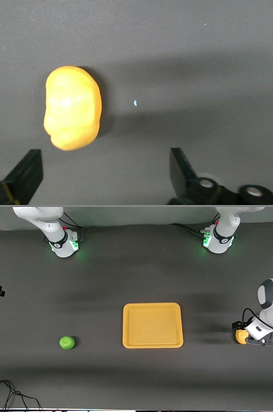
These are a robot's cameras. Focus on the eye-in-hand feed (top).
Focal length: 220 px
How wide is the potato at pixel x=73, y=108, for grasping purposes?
6.1cm
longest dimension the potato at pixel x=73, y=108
9.3cm
